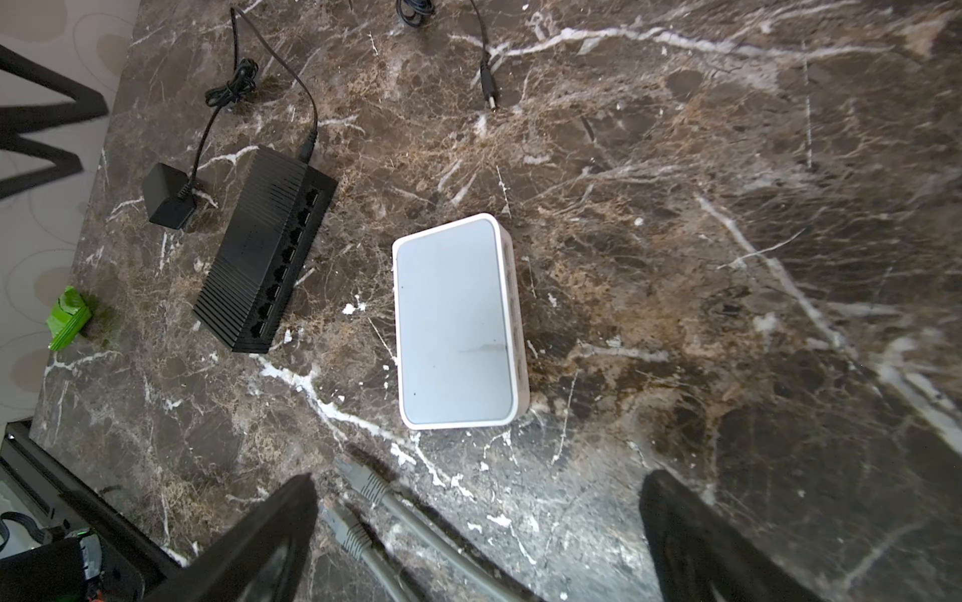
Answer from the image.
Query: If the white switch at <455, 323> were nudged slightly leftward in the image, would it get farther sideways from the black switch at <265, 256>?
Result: No
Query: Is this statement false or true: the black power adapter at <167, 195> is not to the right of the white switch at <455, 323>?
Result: True
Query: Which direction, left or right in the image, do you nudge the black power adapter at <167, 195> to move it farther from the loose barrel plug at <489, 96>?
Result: Left
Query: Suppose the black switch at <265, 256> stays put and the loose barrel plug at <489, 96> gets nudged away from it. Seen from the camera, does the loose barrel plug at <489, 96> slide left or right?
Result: Right
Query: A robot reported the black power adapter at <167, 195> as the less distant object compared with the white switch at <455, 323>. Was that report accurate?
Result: No
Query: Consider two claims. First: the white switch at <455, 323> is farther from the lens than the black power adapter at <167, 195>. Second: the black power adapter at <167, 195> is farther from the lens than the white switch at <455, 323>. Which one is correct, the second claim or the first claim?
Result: The second claim
